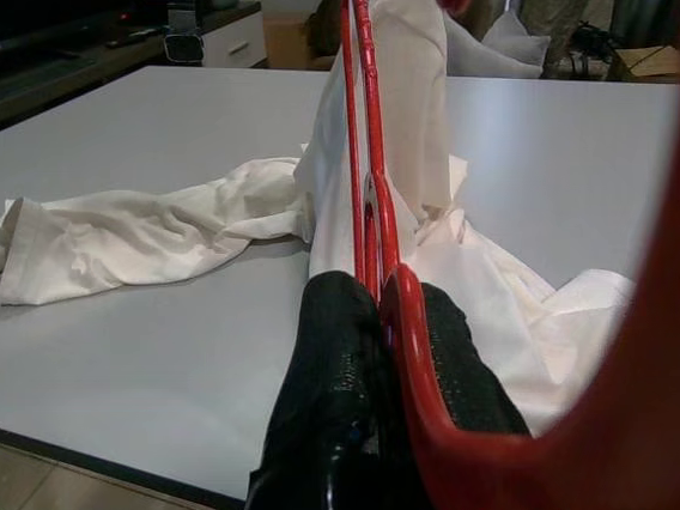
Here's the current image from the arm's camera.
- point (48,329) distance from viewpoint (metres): 0.318
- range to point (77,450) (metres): 0.250
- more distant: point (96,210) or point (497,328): point (96,210)
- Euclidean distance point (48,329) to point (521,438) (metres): 0.335
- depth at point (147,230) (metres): 0.383
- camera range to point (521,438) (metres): 0.065
